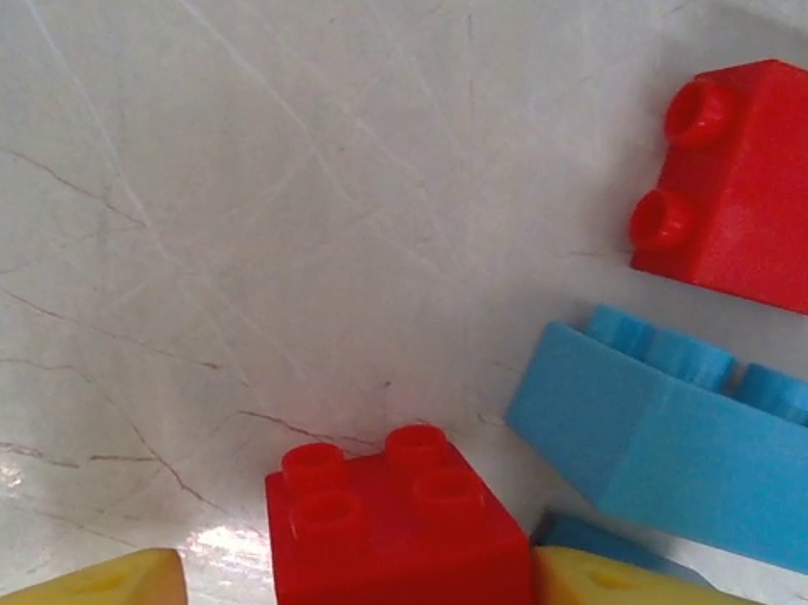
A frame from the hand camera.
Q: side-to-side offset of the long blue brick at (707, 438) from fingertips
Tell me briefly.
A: Something like 4.3 centimeters right.
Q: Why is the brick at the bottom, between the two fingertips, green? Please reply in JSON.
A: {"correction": "The brick between the fingertips is not green; it is red."}
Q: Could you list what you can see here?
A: I can see red and blue toy bricks, two yellow gripper fingertips, and a scratched pale surface.
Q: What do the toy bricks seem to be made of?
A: They seem to be made of hard, moulded plastic.
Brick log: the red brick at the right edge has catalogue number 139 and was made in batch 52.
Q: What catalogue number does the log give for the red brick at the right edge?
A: The log gives its catalogue number as 139.
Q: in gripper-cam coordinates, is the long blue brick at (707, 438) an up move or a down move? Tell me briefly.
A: Up, as the camera sees it.
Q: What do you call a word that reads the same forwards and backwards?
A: A palindrome
